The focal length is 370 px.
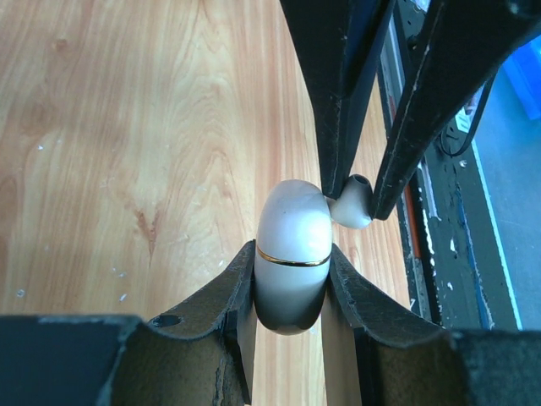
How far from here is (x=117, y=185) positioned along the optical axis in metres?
0.196

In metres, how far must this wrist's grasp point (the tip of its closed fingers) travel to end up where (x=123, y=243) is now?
0.091

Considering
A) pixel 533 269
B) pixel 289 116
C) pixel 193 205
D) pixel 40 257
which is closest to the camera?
pixel 40 257

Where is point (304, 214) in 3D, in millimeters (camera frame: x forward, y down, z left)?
(103, 3, -10)

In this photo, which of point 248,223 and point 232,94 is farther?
point 232,94

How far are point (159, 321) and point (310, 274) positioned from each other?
41mm

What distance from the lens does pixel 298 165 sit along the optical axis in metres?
0.269

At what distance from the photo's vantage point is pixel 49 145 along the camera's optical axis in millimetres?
186

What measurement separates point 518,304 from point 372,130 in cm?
24.1

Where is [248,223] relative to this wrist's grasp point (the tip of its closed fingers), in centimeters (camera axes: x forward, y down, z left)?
(8.1, -0.6, 2.2)

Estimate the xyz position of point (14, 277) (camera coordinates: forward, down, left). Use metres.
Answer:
(0.161, 0.032, 0.108)

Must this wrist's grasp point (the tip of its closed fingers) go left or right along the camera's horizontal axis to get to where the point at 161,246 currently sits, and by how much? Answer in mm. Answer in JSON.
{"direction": "left", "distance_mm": 66}

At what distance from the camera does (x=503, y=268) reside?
36.9cm

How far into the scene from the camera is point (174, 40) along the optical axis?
249mm

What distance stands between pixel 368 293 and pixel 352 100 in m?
0.050

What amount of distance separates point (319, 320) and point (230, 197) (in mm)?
96

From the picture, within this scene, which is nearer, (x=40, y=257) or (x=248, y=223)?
(x=40, y=257)

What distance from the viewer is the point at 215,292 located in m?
0.094

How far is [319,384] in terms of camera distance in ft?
0.710

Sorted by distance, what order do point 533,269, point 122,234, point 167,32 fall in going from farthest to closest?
point 533,269 → point 167,32 → point 122,234

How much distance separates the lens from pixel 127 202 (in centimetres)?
19.6

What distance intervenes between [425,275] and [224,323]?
0.941 ft

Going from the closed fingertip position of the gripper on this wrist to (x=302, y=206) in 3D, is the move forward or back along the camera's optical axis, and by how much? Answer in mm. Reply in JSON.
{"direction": "back", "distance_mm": 44}

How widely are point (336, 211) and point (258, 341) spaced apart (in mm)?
117

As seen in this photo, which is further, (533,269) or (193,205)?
(533,269)

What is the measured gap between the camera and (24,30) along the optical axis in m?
0.200

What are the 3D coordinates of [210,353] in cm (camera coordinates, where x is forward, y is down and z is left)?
(5.1, 2.1, 0.8)
